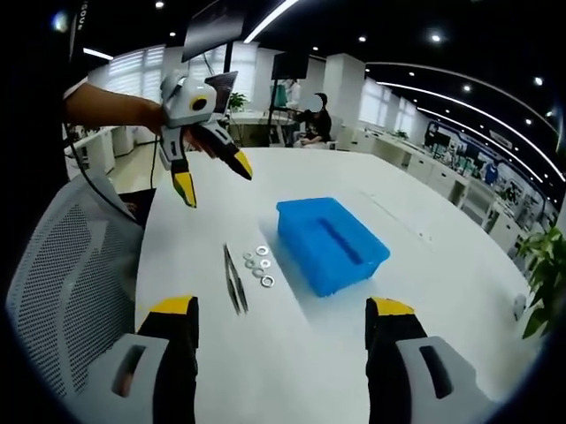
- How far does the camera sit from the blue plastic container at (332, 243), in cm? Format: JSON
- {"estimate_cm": 32.1}
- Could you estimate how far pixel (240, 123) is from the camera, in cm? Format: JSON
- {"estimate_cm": 211.9}
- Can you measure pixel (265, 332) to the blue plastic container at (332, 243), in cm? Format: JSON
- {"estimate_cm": 19.4}
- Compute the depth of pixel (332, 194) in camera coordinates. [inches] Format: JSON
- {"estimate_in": 19.4}
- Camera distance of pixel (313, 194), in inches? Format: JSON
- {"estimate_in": 18.7}
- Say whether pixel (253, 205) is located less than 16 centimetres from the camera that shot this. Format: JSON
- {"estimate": false}
